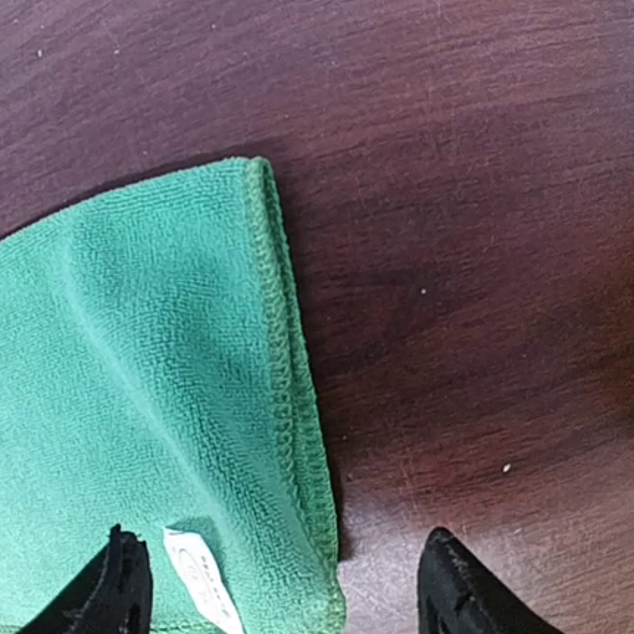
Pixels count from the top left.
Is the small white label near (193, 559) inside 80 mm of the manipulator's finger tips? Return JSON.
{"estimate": true}
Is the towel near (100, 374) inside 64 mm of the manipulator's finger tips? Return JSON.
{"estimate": false}
